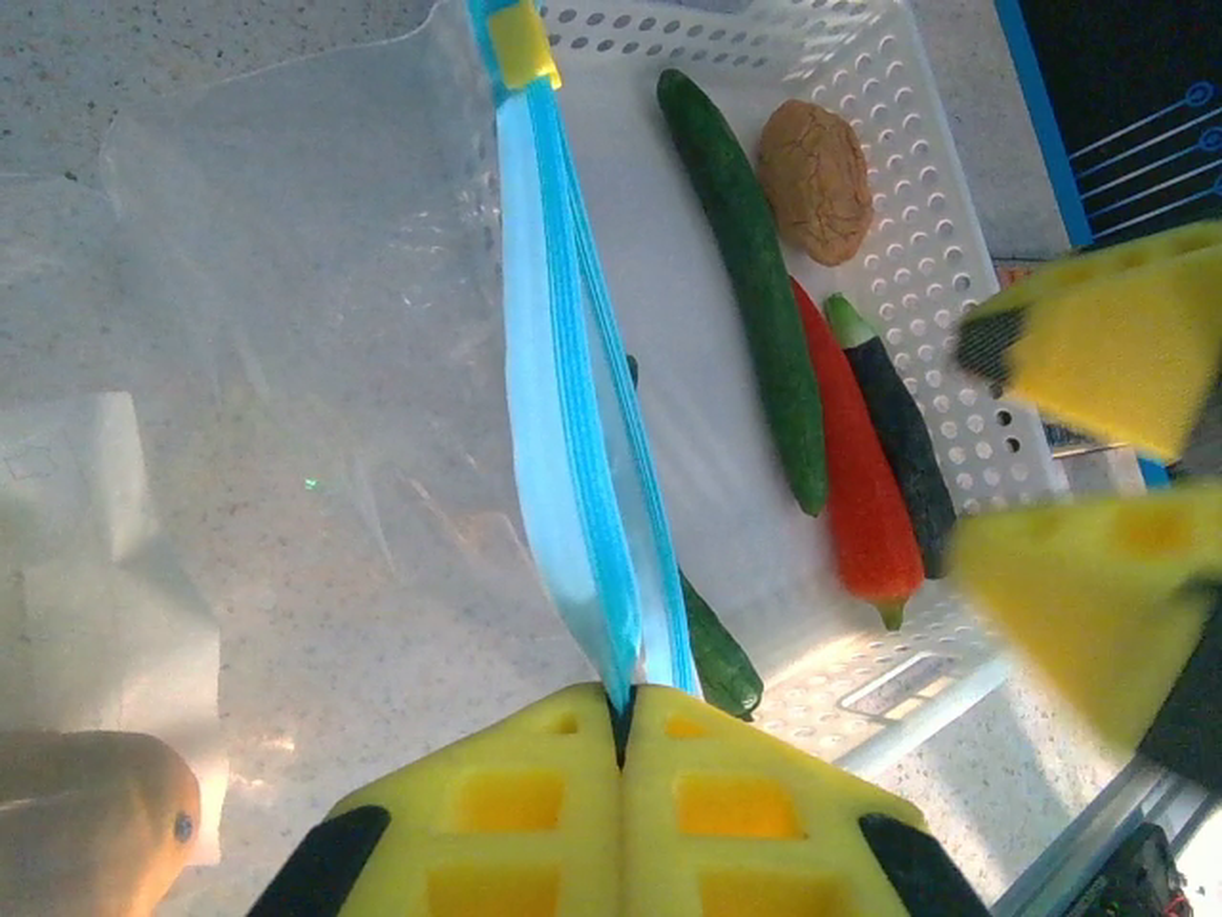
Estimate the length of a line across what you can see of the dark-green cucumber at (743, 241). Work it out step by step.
True size: about 21.3 cm
Edges: (688, 78), (826, 485)
Apparent size = sqrt((826 - 688)^2 + (485 - 78)^2) = 430 px
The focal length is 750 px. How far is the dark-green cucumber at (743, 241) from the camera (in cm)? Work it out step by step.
Depth = focal length * true size / apparent size = 750 * 21.3 / 430 = 37.2 cm
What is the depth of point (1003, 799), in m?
0.43
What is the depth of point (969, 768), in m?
0.42
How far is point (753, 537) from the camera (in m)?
0.37
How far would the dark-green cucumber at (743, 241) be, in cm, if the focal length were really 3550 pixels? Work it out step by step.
Depth = focal length * true size / apparent size = 3550 * 21.3 / 430 = 175.8 cm
